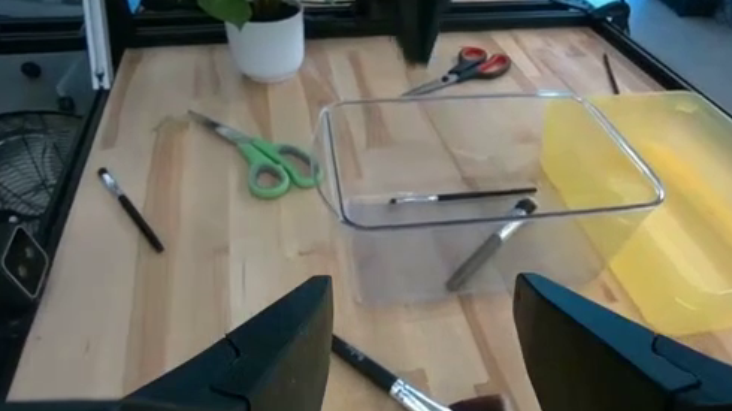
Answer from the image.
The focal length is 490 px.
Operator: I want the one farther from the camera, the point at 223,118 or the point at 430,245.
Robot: the point at 223,118
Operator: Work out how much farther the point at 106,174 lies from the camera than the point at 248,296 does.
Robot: approximately 10 cm
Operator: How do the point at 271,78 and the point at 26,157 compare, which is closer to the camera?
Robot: the point at 271,78
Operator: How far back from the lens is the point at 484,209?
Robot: approximately 47 cm
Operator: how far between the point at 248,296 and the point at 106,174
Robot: approximately 21 cm
